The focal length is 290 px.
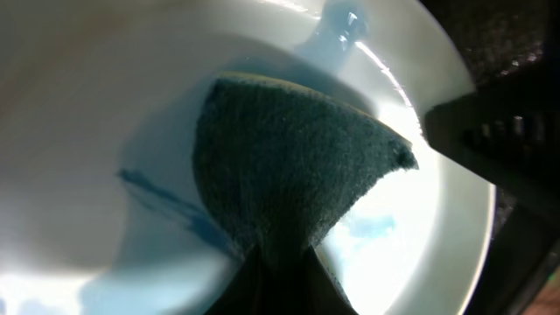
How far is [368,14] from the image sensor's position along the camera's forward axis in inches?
3.97

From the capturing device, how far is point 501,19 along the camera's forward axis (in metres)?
0.118

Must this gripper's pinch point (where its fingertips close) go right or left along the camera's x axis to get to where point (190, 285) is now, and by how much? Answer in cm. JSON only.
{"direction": "left", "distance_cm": 3.4}

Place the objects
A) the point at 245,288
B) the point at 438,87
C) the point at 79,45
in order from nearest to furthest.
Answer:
the point at 245,288 → the point at 79,45 → the point at 438,87

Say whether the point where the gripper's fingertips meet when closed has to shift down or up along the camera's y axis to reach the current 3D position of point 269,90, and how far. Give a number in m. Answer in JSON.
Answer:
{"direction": "up", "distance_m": 0.057}

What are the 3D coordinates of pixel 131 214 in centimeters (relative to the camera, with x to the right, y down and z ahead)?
(-5.2, 2.0, 9.8)

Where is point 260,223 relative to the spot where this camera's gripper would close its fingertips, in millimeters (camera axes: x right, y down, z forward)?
(-6, -14, -9)

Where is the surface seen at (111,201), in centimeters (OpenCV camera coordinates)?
(-5.8, 1.5, 9.6)

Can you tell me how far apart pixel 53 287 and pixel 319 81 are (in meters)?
0.118

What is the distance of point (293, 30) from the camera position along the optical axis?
0.099 m

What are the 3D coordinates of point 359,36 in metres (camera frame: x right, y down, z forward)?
(0.028, -0.045, 0.105)

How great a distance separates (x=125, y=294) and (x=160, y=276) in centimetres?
1.4

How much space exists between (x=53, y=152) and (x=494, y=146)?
14.1 cm

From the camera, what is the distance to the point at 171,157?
0.097m

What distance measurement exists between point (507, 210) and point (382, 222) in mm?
66

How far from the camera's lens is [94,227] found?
0.096 m

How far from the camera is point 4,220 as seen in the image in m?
0.090

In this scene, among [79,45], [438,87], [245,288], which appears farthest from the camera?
[438,87]

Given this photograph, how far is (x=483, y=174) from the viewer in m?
0.089

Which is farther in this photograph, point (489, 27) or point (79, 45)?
point (489, 27)

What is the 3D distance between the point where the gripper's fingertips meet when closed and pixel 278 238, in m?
0.016

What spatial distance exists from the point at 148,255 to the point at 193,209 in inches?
0.95

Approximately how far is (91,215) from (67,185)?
0.012 m

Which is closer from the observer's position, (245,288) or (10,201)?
(245,288)

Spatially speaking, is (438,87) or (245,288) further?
(438,87)

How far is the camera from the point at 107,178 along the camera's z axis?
0.309 feet

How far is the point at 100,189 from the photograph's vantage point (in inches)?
3.71
